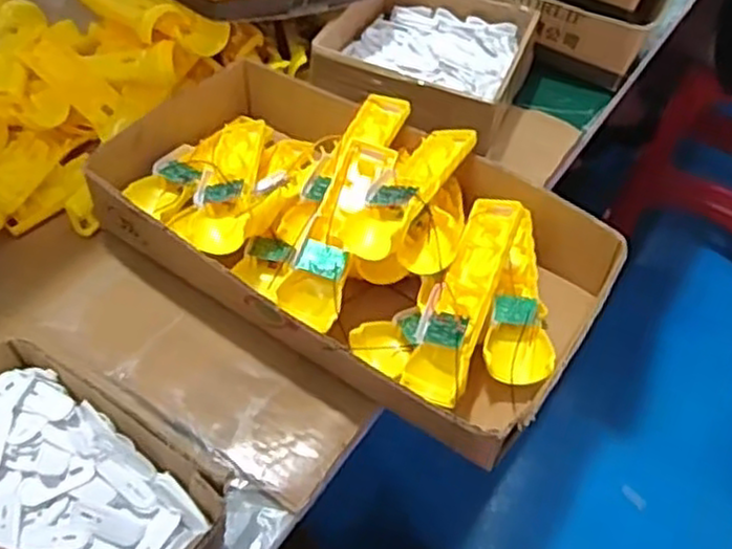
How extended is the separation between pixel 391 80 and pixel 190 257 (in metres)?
0.309

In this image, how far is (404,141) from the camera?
695 millimetres

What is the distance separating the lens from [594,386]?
1.466 meters

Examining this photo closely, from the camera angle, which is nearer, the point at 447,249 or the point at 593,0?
the point at 447,249

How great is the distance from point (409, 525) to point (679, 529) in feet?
1.534

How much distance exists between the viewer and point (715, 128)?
4.938 ft

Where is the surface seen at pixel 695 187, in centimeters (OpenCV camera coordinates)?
(69.5, -18.5, 157.8)

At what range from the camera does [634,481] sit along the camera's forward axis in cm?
132.5

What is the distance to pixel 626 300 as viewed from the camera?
1.597 m

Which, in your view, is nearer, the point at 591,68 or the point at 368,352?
the point at 368,352

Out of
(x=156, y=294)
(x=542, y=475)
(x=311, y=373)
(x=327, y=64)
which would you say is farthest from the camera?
(x=542, y=475)

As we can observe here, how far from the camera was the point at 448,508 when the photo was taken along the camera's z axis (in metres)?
1.210

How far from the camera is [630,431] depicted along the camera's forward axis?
4.574 feet

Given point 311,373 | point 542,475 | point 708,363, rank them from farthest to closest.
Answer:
1. point 708,363
2. point 542,475
3. point 311,373

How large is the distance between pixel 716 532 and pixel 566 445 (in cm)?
27.5

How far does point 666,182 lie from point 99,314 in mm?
1309

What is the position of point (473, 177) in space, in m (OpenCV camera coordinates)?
(0.094, -0.085, 0.657)

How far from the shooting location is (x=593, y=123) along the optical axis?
85.6 cm

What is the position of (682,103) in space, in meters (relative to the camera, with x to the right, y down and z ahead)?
(0.639, -0.347, 1.514)

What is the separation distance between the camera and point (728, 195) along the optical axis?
5.116 ft

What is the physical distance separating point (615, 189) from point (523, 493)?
70.8 centimetres

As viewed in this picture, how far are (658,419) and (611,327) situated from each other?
0.223m

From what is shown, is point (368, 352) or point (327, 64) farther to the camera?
point (327, 64)
